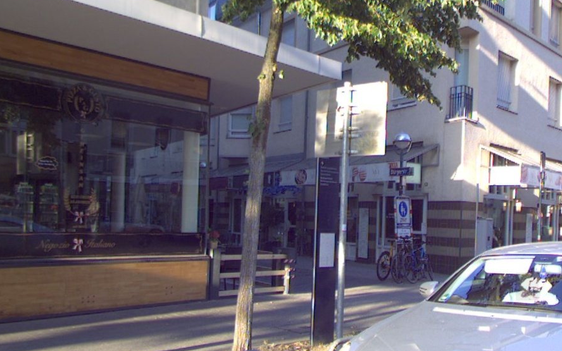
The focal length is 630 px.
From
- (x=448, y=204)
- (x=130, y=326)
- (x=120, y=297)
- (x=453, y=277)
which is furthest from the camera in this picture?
(x=448, y=204)

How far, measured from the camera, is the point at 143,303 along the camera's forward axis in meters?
9.61

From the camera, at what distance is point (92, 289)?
9039mm

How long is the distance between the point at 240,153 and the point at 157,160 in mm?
8750

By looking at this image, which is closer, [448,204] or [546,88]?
[448,204]

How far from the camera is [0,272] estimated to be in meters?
8.17

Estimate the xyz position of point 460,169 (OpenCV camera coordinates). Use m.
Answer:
(4.98, -0.16, 17.22)

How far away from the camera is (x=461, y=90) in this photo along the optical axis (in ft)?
58.2

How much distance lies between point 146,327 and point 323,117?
137 inches

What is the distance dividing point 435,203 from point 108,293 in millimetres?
11237

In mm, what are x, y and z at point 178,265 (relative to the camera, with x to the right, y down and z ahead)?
(-1637, 1393, 10119)

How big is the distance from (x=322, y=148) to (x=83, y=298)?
416 cm

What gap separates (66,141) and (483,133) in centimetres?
1181

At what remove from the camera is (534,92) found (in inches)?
804

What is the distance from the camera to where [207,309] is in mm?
9692

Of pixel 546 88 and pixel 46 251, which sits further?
pixel 546 88

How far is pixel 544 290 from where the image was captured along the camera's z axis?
5.19 metres

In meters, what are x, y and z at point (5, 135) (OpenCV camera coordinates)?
(-7.61, -1.04, 17.95)

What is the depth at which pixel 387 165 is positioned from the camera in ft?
58.9

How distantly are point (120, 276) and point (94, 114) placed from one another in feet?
7.56

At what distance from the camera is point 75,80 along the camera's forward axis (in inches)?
371

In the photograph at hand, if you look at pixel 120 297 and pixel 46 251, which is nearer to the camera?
pixel 46 251

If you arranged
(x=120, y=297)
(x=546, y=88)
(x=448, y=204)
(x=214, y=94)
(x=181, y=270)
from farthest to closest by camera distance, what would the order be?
(x=546, y=88)
(x=448, y=204)
(x=214, y=94)
(x=181, y=270)
(x=120, y=297)
